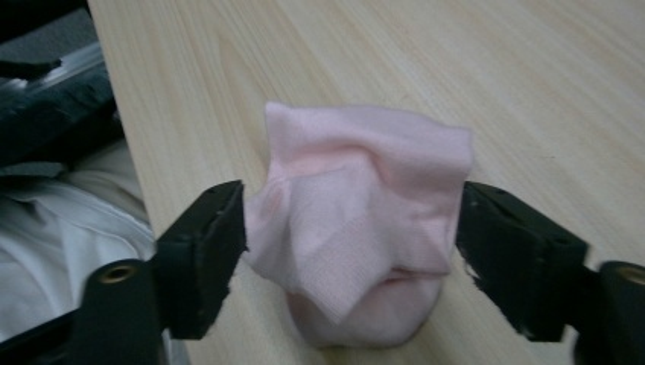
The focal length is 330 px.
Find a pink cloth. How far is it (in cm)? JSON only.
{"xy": [352, 212], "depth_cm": 10.5}
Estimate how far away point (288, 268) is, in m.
0.097
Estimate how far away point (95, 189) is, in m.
0.215
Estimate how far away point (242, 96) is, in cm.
16.7
